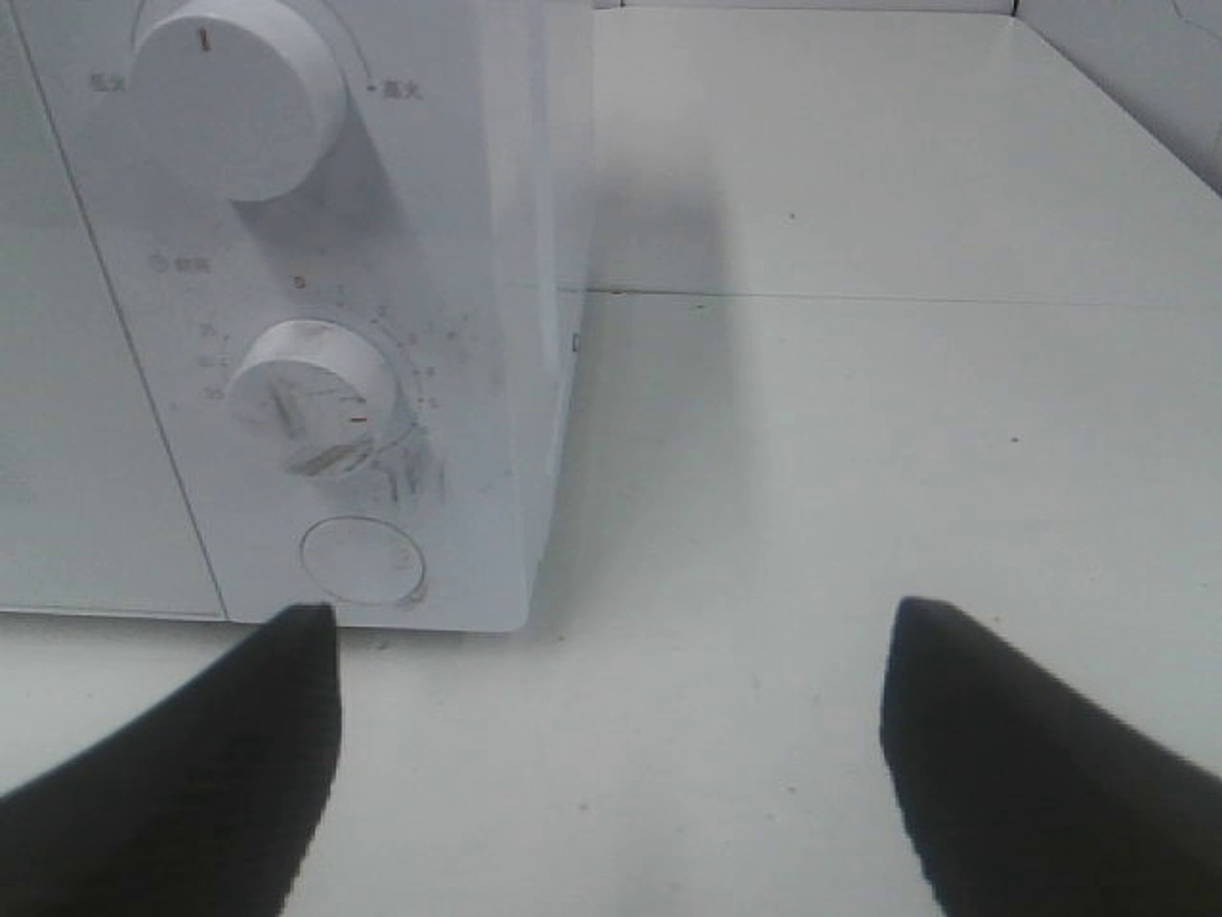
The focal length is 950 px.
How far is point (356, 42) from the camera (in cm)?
19.0
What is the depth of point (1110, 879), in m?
0.07
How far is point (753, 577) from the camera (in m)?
0.34
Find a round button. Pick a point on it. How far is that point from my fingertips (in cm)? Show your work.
Where the fingertips would meet: at (611, 669), depth ≈ 12.0 cm
Round button: at (358, 558), depth ≈ 27.6 cm
Forward = object depth − fingertip depth = 27.6 − 12.0 = 15.6 cm
Right of the fingertips ≈ -7.3 cm
Down from the fingertips ≈ 0.8 cm
Distance = √(forward² + right² + down²) = √(15.6² + (-7.3)² + 0.8²) = 17.2 cm
